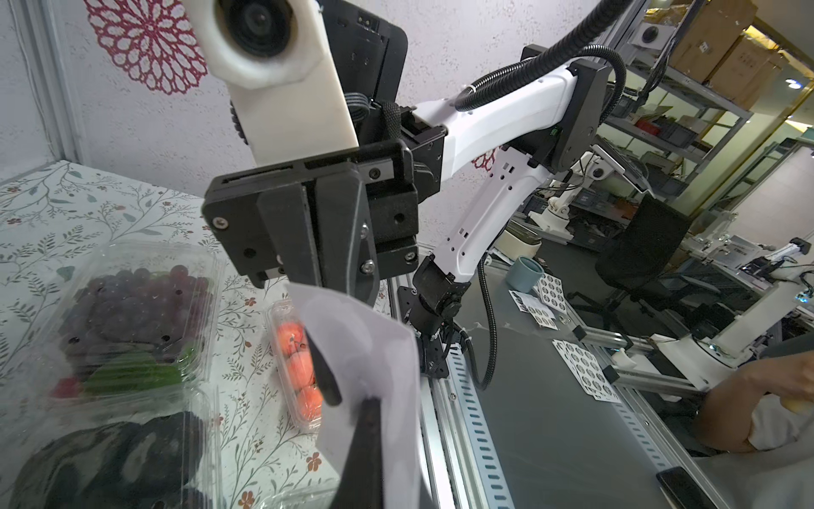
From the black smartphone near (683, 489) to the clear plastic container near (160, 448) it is 30 inches.
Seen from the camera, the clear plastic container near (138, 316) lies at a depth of 12 inches.
